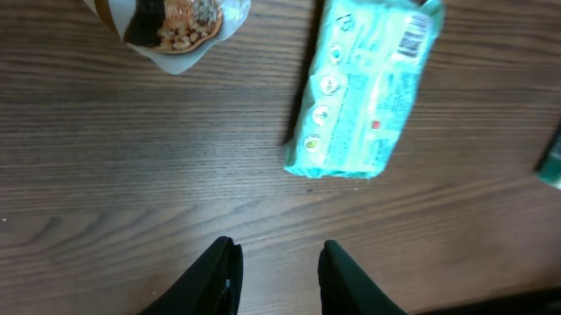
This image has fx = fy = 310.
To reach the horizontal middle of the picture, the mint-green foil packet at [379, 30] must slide left.
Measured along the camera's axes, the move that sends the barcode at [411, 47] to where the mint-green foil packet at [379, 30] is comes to 0.02 m to the left, 0.01 m up and 0.01 m back.
